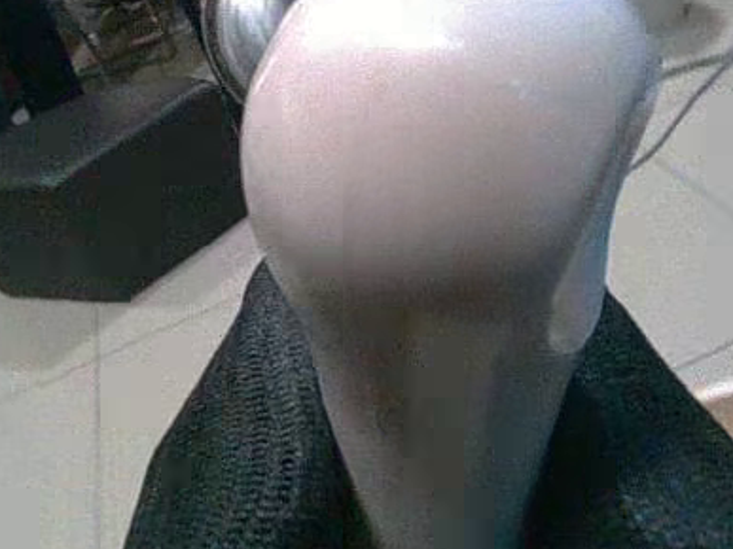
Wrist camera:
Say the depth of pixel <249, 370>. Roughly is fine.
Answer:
3 inches.
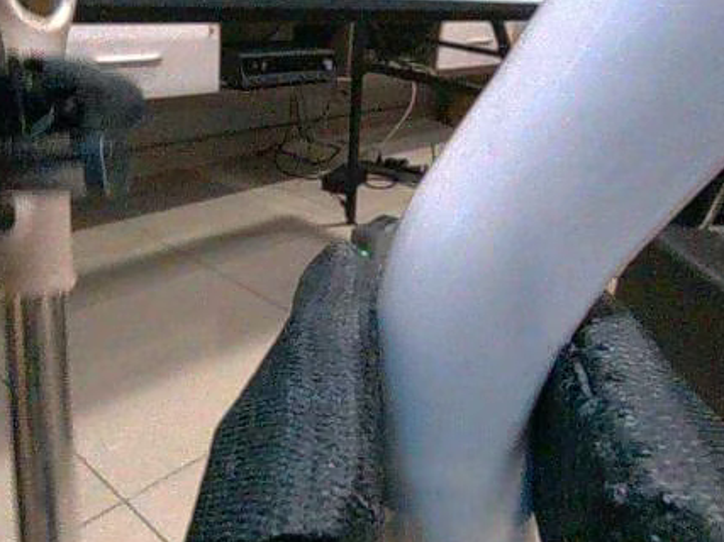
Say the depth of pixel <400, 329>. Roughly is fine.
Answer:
3 inches.
